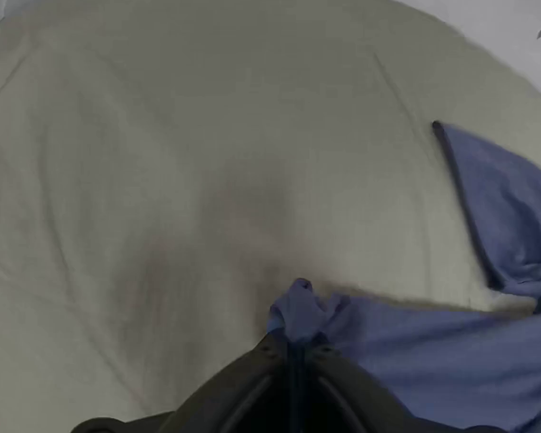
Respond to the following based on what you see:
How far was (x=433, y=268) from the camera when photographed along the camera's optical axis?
6.59 inches

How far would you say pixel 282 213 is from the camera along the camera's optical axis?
172mm

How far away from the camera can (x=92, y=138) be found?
0.18 m

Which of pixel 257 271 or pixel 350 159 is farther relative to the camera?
pixel 350 159

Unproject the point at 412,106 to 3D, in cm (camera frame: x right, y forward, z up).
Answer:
(15.5, 25.7, 12.4)

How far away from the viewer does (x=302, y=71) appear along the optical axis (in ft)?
0.82

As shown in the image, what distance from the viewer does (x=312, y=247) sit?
0.538 feet

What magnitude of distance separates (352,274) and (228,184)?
99 millimetres

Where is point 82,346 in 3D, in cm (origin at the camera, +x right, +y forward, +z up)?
(-10.9, 11.9, -7.2)

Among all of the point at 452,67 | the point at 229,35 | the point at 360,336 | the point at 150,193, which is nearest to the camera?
the point at 360,336

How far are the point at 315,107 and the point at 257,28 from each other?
165 millimetres

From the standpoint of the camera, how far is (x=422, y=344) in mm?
147

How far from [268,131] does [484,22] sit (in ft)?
3.08

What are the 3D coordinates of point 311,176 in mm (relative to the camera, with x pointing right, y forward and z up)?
(29, 187, 28)

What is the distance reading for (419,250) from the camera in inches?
6.78

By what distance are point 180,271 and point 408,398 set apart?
169 mm

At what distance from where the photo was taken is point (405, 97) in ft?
0.87

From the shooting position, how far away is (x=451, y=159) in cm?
22.5

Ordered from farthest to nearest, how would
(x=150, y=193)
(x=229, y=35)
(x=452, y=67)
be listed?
1. (x=452, y=67)
2. (x=229, y=35)
3. (x=150, y=193)

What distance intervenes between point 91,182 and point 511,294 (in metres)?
0.35

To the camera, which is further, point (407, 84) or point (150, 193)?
point (407, 84)

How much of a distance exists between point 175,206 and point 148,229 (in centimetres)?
2.2
